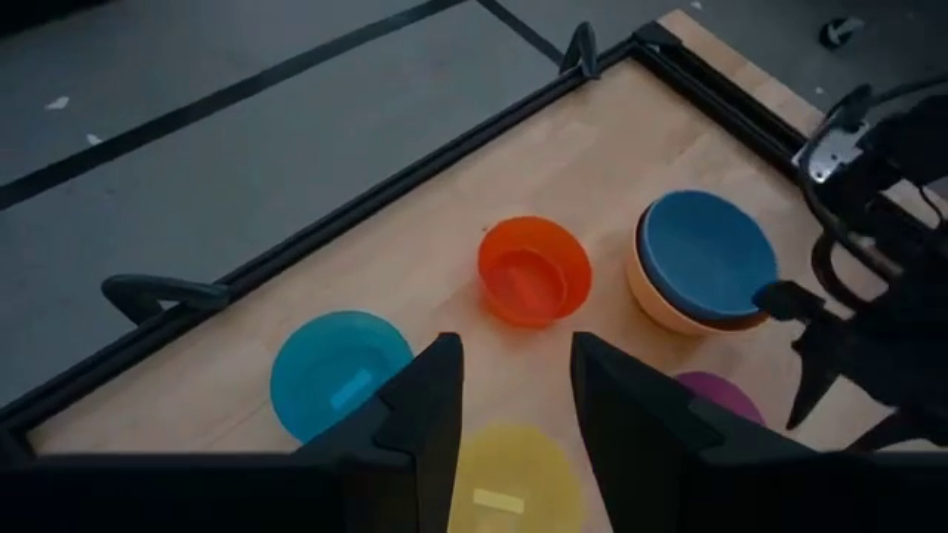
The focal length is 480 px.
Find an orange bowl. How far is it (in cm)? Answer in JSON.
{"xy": [535, 268], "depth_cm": 53.7}
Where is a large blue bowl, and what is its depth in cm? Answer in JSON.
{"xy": [708, 259], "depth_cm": 53.8}
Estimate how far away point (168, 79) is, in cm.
146.1
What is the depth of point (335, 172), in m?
1.405
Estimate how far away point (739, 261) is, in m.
0.529
